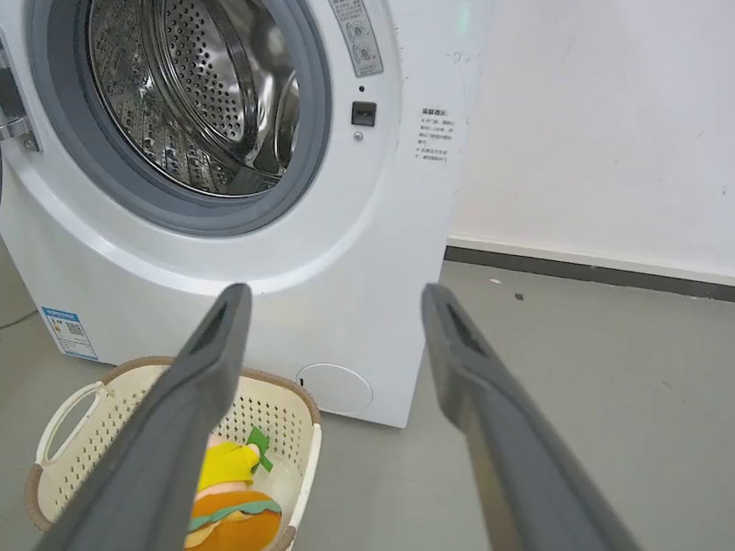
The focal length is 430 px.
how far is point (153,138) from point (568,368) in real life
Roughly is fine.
approximately 0.87 m
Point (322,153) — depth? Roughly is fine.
approximately 0.44 m
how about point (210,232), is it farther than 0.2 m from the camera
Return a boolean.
true
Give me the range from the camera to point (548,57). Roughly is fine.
approximately 0.79 m
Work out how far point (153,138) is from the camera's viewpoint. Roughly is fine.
approximately 0.75 m
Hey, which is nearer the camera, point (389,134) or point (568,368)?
point (389,134)
